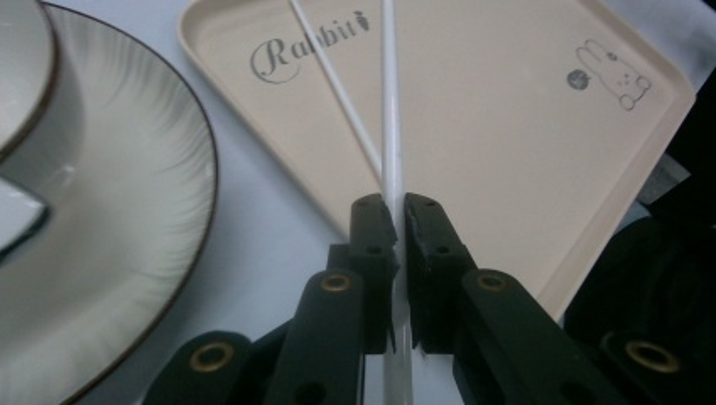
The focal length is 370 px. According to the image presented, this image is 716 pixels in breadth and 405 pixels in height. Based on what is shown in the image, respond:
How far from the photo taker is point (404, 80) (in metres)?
0.248

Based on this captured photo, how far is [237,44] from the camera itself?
0.220m

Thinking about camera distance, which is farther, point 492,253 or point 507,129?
point 507,129

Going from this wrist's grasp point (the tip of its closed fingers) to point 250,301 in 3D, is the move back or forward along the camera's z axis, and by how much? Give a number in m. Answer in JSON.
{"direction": "forward", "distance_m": 0.049}

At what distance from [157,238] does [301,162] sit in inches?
3.13

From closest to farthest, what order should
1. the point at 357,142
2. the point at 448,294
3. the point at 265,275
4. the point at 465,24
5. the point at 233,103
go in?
the point at 448,294 → the point at 265,275 → the point at 233,103 → the point at 357,142 → the point at 465,24

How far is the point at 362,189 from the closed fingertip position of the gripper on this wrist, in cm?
9.0

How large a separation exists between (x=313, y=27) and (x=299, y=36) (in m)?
0.013

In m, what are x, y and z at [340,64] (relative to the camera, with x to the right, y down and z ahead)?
(-0.012, -0.089, 0.237)

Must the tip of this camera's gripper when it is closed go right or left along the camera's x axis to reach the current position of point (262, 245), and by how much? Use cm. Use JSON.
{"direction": "left", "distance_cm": 5.5}

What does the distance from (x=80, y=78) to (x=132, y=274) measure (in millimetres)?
101

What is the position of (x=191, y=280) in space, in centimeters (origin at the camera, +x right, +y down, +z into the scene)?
(-7.2, 3.4, 15.9)

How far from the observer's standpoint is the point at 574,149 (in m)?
0.269

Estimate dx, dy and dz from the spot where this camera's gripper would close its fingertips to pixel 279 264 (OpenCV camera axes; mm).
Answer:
(-47, 21, 59)

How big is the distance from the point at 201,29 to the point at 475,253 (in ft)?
0.678

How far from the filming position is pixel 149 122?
169mm

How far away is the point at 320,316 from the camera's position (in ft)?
0.202

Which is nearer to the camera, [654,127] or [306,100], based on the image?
[306,100]

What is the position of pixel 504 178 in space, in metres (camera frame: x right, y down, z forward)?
(0.094, -0.016, 0.236)

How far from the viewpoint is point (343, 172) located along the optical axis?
20.3cm

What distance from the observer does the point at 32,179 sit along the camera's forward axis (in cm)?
10.3

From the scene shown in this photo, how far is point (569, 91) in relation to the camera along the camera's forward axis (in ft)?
0.976

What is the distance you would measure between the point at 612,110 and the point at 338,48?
9.24 inches

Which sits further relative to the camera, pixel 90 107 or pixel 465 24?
pixel 465 24

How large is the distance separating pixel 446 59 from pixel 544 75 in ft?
0.300

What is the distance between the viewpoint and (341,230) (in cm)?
18.5

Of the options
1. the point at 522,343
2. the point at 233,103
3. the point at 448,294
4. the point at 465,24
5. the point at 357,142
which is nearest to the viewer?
the point at 522,343
